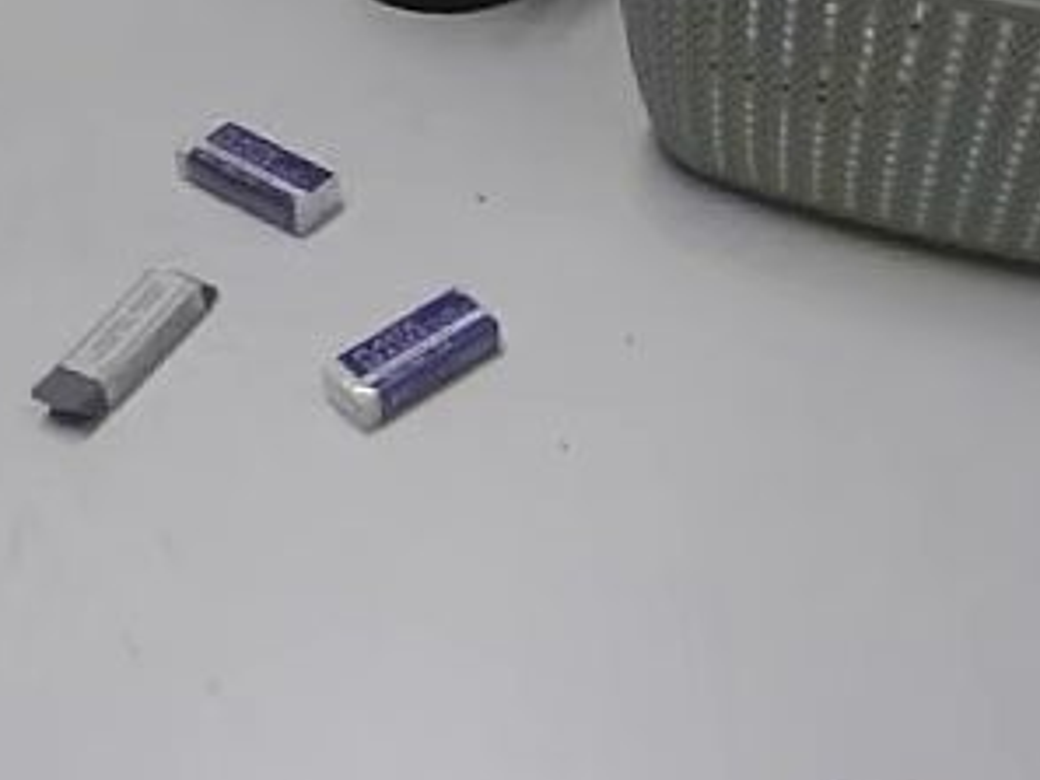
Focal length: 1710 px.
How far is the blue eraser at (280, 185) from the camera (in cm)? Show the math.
Physical size ≈ 4.7 cm
Edges: (198, 143), (335, 214)
Size in pixels = √((335 - 198)² + (214 - 143)²) = 154 px
Depth = focal length × physical size / size in pixels = 1710 × 4.7 / 154 = 52.2 cm
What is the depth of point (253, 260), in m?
0.498
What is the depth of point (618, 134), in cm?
53.3
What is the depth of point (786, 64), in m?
0.462
